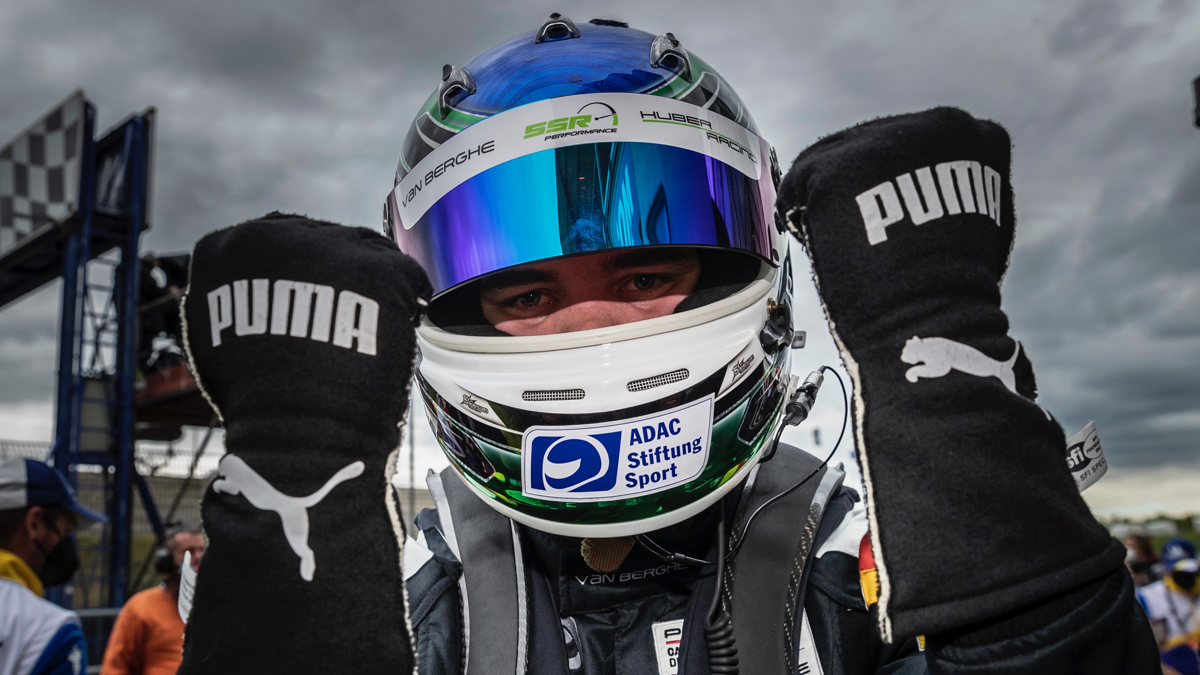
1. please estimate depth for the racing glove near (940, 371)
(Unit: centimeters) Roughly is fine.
48 centimeters
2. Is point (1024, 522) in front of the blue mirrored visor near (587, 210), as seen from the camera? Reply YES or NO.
YES
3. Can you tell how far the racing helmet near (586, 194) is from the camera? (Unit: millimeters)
671 millimeters
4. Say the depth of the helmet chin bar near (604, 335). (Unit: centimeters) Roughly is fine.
64 centimeters
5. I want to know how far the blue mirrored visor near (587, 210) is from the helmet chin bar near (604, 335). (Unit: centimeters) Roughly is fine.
8 centimeters
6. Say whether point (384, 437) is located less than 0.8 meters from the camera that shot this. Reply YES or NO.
YES
